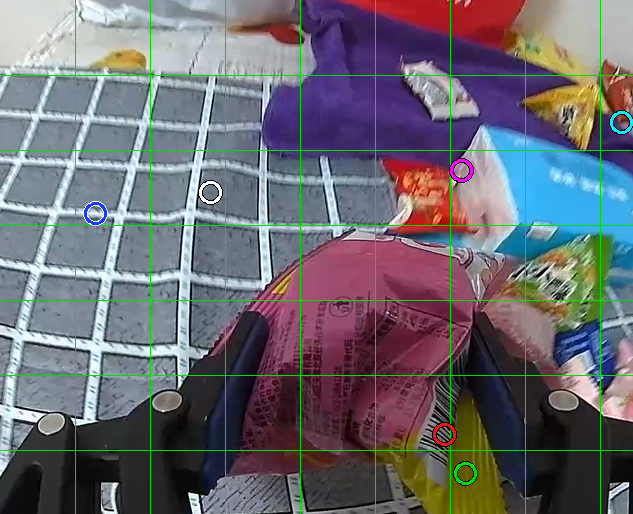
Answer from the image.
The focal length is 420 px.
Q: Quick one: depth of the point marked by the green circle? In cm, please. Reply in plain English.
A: It's 9.1 cm away.
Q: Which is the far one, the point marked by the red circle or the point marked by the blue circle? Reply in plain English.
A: the point marked by the blue circle
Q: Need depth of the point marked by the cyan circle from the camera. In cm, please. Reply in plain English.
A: About 49.7 cm from the camera.
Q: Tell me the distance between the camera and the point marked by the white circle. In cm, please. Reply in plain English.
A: About 23.5 cm.
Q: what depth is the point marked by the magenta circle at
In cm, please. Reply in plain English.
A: 27.2 cm.
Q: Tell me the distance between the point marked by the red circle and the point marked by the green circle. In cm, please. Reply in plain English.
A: I get 1.4 cm.
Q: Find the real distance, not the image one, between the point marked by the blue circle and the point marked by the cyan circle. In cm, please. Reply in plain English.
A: ~69.3 cm
